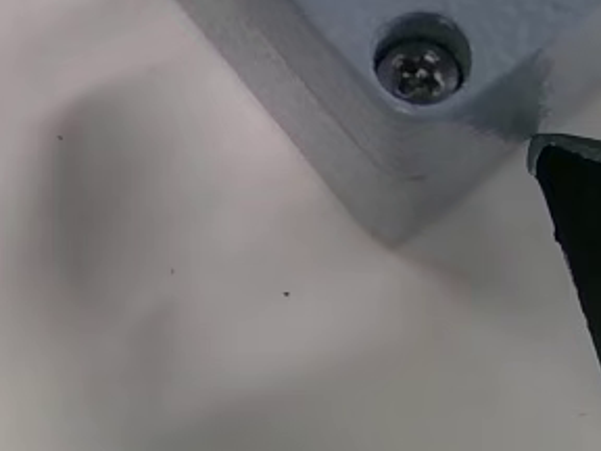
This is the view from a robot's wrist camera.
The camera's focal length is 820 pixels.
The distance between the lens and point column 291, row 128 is 11.8 centimeters.
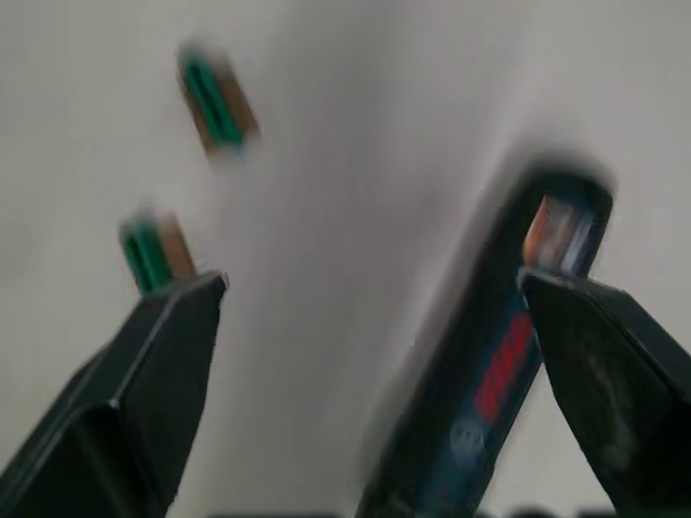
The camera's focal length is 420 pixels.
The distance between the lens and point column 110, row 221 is 18.1 centimeters.
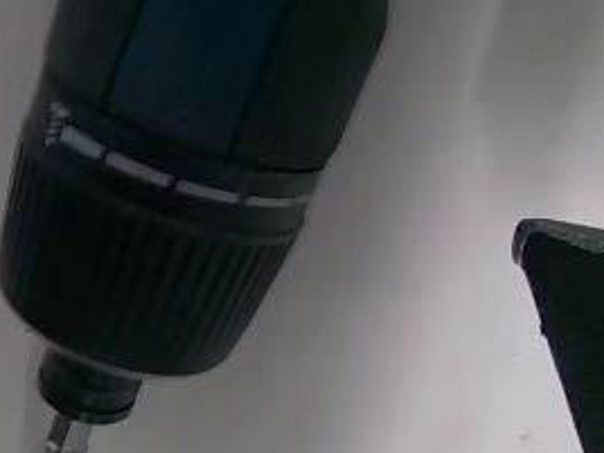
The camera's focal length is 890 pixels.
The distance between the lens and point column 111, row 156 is 10.2 centimeters.
